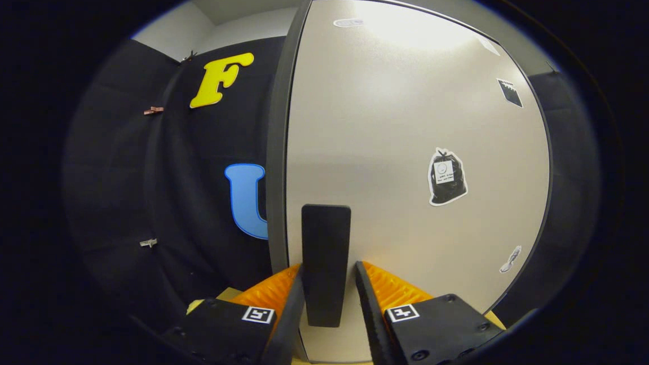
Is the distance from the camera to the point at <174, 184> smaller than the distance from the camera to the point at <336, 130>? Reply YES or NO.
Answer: NO
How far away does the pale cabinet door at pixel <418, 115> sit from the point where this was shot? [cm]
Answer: 13.4
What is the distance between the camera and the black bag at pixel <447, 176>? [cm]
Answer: 13.2
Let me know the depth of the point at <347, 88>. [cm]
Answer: 13.7
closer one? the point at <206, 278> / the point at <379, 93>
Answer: point at <379, 93>
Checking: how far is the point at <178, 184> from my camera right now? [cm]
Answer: 60.7
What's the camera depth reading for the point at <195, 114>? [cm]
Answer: 61.2
